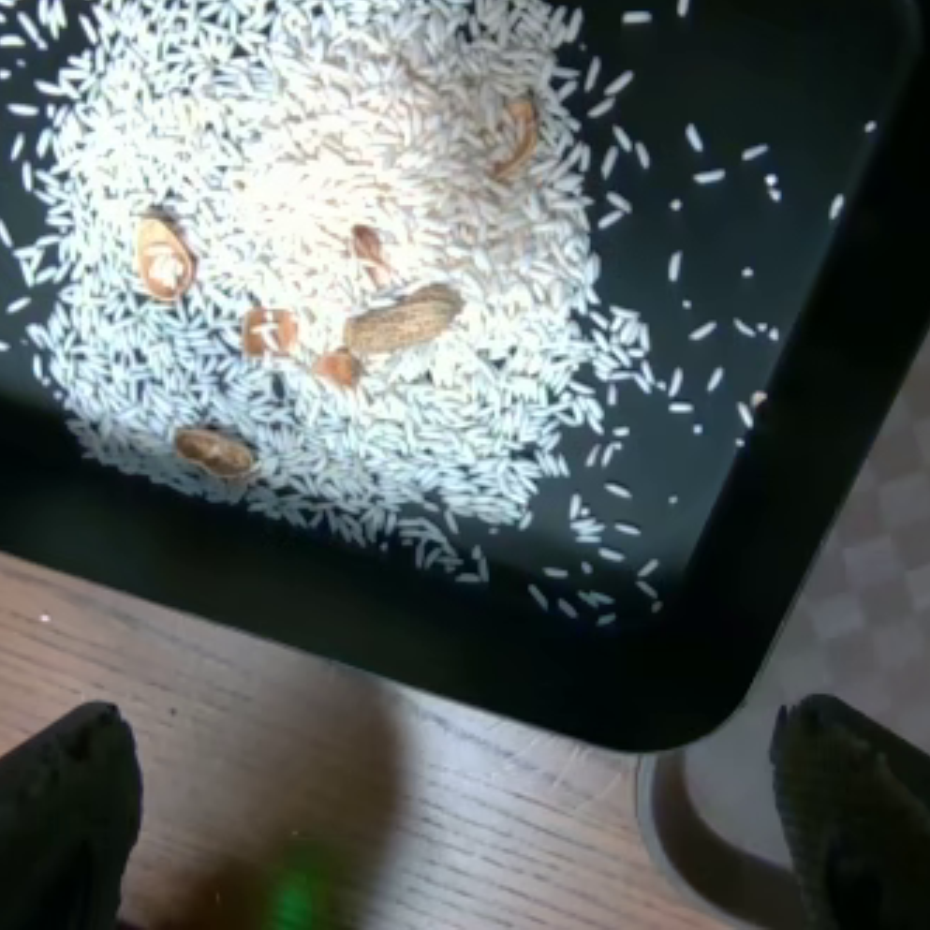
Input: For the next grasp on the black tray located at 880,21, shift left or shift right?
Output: right
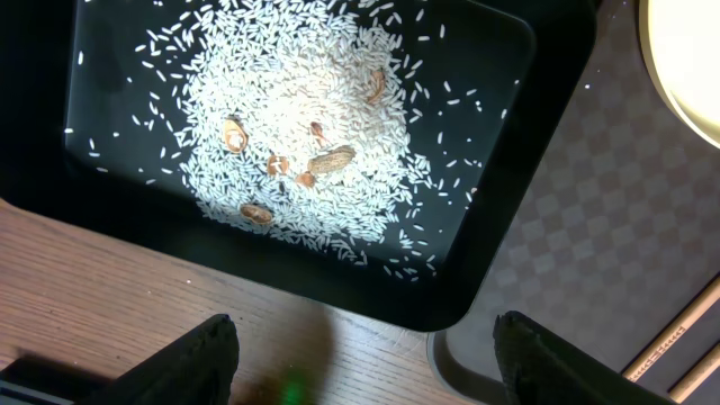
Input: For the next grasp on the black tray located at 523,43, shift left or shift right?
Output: right
